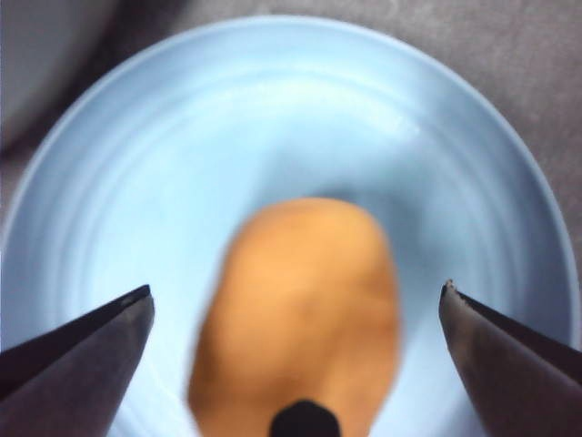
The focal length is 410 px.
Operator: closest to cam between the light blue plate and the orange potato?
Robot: orange potato
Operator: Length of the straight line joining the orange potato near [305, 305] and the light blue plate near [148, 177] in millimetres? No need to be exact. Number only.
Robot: 96
